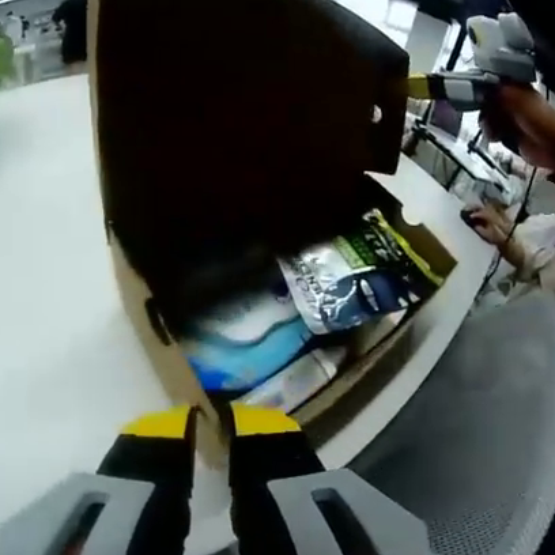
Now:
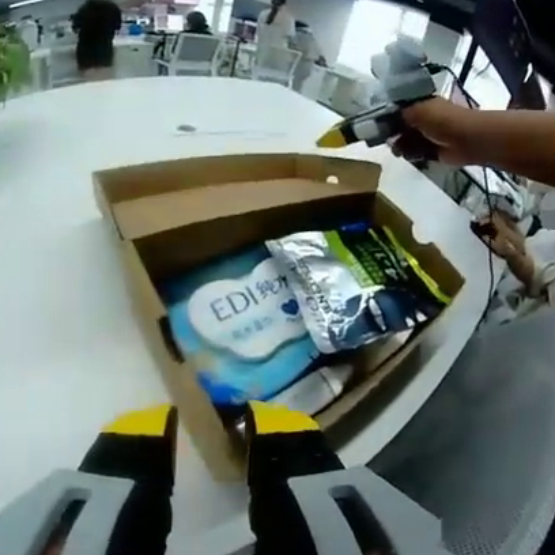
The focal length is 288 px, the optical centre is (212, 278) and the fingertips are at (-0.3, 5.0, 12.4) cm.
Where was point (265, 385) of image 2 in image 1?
[257, 369]
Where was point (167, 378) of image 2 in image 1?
[158, 364]
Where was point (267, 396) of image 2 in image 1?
[259, 381]
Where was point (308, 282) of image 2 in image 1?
[297, 263]
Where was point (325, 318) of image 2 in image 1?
[317, 299]
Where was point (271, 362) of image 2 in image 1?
[262, 345]
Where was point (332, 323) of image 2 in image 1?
[324, 303]
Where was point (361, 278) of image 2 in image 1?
[351, 259]
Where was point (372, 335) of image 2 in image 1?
[364, 315]
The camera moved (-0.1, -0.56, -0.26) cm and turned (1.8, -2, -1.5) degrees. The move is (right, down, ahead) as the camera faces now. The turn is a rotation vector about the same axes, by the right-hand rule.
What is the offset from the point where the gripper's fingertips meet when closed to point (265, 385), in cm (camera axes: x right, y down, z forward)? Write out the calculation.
In image 1: (257, 369)
Lens distortion: small
Corrected for the turn = (257, 369) rotated by (-1.8, 2, 1.5) degrees = (265, 381)
Disparity in y = 381 - 385 = -4 px, too small to triangulate
Depth: about 19.7 cm
Right of the camera: about 3.9 cm
Down from the camera: about 7.8 cm
From the fingertips = (right, down, depth) - fingertips = (3.9, 7.8, 19.7) - (-0.3, 5.0, 12.4) = (4.2, 2.8, 7.3) cm
Would closing now pinch that exact spot? no
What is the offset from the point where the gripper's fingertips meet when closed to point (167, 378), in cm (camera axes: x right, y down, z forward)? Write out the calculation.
In image 1: (158, 364)
Lens distortion: small
Corrected for the turn = (158, 364) rotated by (-1.8, 2, 1.5) degrees = (166, 372)
Disparity in y = 372 - 378 = -6 px, too small to triangulate
Depth: about 19.4 cm
Right of the camera: about -3.1 cm
Down from the camera: about 7.1 cm
From the fingertips = (right, down, depth) - fingertips = (-3.1, 7.1, 19.4) - (-0.3, 5.0, 12.4) = (-2.8, 2.1, 7.0) cm
Would closing now pinch that exact spot? no
